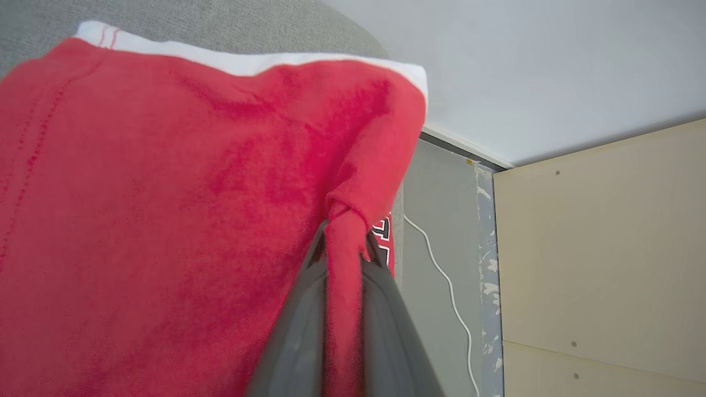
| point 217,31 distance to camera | 8.1 in. |
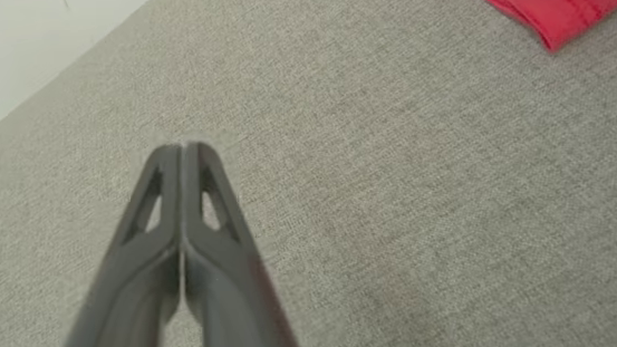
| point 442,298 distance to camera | 6.8 in. |
